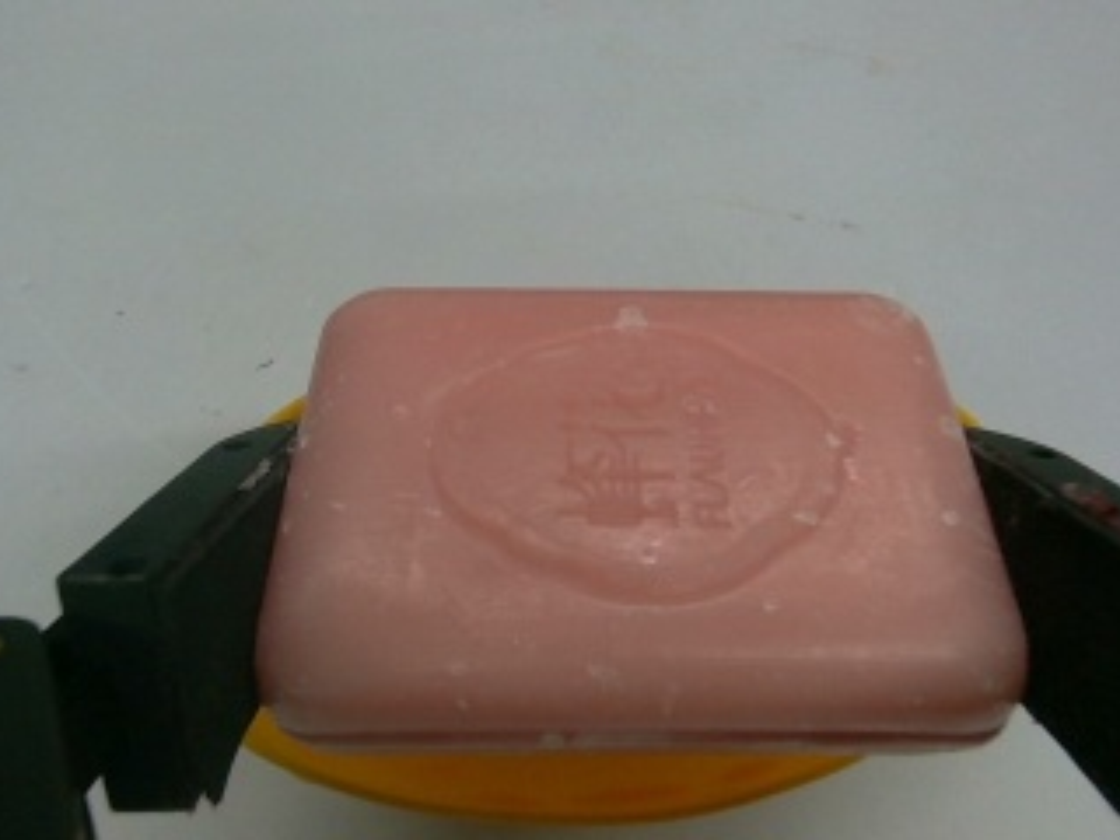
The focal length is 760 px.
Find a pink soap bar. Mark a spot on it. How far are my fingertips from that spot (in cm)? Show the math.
Where the fingertips would meet: at (618, 463), depth ≈ 11.2 cm
Pink soap bar: at (635, 544), depth ≈ 7.3 cm
Ahead = object depth - fingertip depth = 7.3 - 11.2 = -3.9 cm
Right of the fingertips ≈ -0.2 cm
Down from the fingertips ≈ 0.5 cm
Distance = √(ahead² + right² + down²) = √((-3.9)² + (-0.2)² + 0.5²) = 3.9 cm
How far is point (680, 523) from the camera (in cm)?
7.4
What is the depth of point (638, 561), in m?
0.072
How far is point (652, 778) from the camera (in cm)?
10.2
